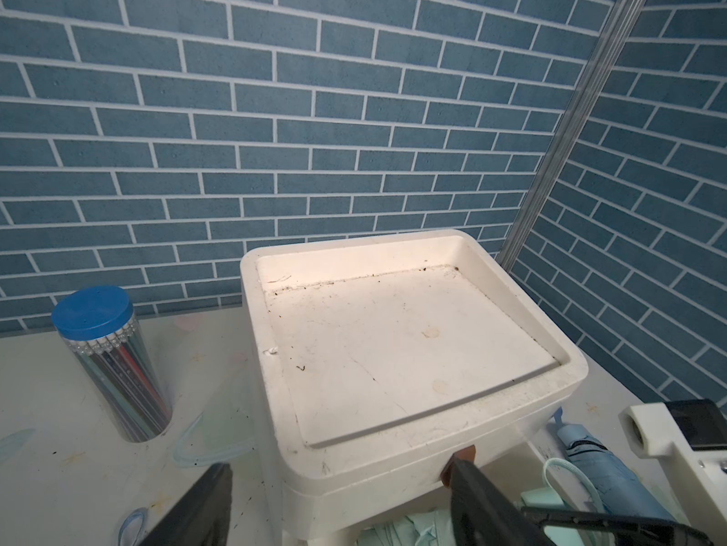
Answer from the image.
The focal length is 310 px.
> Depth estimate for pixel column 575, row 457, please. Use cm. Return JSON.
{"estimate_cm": 46}
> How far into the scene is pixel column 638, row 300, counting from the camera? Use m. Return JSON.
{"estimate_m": 0.64}
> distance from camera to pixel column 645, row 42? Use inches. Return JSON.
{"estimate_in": 24}
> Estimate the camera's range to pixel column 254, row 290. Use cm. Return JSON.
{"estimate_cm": 25}
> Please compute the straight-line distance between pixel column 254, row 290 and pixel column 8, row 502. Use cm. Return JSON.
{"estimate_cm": 40}
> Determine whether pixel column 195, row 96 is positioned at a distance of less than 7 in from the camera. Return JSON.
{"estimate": false}
